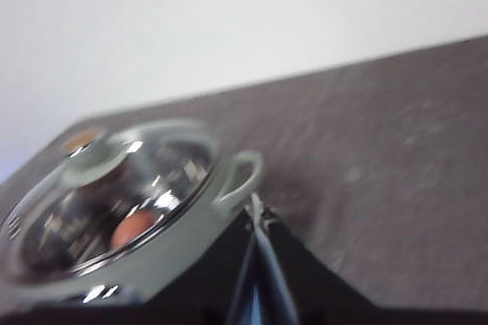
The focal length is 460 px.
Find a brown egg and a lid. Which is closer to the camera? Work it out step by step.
Brown egg: pixel (134, 224), depth ≈ 47.0 cm
Lid: pixel (108, 199), depth ≈ 52.8 cm
Comparison: 47.0 < 52.8
Answer: brown egg
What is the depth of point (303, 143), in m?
0.649
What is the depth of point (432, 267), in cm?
39.9
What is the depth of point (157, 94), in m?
1.020
